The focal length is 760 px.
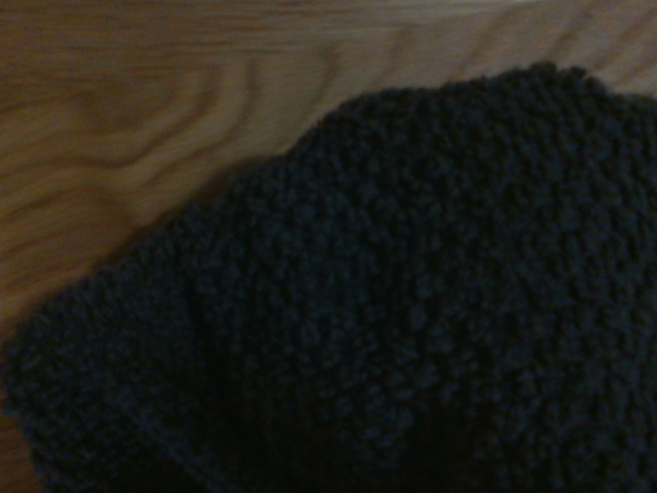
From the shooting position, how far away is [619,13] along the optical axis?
20.2 cm

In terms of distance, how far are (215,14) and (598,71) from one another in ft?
0.324

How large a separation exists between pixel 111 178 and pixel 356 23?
0.236 feet

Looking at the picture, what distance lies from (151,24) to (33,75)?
0.031 metres

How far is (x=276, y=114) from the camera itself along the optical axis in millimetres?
187

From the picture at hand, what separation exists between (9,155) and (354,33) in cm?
8.9

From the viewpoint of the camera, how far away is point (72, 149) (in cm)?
18.1

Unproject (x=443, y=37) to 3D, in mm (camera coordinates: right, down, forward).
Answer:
(29, -53, 195)

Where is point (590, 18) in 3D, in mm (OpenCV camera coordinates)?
(68, -59, 201)

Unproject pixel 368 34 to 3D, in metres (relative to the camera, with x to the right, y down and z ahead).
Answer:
(0.010, -0.053, 0.192)

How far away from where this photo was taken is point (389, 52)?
0.192 metres

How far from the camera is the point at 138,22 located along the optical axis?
18.6 cm

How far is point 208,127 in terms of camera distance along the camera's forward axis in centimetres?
18.5

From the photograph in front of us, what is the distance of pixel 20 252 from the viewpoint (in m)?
0.175

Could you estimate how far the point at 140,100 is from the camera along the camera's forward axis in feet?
0.603

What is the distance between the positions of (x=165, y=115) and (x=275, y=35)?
1.34 inches

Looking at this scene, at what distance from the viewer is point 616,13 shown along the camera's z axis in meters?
0.202

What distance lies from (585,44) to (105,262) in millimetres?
133
